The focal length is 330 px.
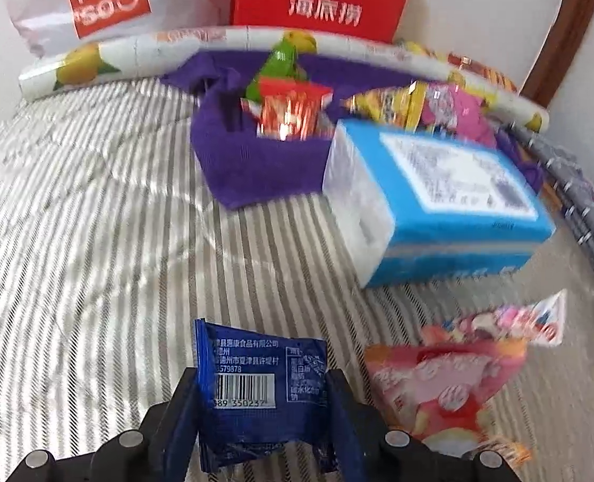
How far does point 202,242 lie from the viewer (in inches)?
7.25

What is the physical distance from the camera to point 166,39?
0.289 metres

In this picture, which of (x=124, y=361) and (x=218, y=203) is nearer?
(x=124, y=361)

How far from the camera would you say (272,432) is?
96mm

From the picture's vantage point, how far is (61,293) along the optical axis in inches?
5.66

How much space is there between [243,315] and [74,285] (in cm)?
9.7

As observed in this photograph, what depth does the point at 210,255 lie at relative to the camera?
18.0 centimetres

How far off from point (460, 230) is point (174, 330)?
156mm

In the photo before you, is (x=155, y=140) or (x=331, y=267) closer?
(x=331, y=267)

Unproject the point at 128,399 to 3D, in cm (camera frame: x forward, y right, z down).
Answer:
(11.9, -7.5, 6.9)

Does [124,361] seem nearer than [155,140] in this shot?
Yes

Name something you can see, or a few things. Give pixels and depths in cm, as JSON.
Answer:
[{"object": "blue packet", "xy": [261, 393], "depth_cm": 10.0}]

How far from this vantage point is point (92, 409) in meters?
0.111

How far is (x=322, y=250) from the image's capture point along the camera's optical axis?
197mm

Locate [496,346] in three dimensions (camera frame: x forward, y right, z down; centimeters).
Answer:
(12.4, 9.3, 4.4)

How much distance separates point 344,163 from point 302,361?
4.91 inches

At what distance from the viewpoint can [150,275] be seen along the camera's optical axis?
0.163 metres

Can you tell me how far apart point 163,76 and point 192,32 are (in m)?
0.062
